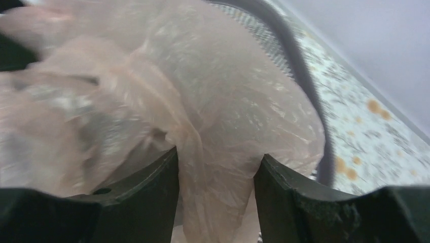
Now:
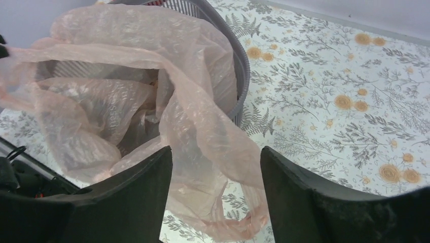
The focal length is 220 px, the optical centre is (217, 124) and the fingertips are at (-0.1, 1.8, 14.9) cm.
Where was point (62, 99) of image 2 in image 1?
[42, 112]
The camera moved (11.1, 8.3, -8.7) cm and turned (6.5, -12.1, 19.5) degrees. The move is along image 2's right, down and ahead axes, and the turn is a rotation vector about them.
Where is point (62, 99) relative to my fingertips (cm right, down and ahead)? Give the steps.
Match in image 1: (42, 112)
Lens distortion: small
Corrected for the turn = (42, 112) rotated by (-6.5, 12.1, -19.5) degrees = (114, 182)
Disparity in y = 182 - 99 = 83 px
Pixels from centre = 182 - 124 = 58 px
Depth = (focal length × move down - pixels from centre × move ahead) / disparity = (220 × 8.3 - 58 × (-8.7)) / 83 = (1826 - (-504.6)) / 83 = 2330.6 / 83 = 28.1 cm
Right of the camera ≈ -20.0 cm
Down from the camera ≈ -3.2 cm
From the fingertips = (right, down, depth) - fingertips = (-20.0, -3.2, 28.1) - (-0.1, 1.8, 14.9) = (-19.9, -5.0, 13.2) cm
Between the fingers? no
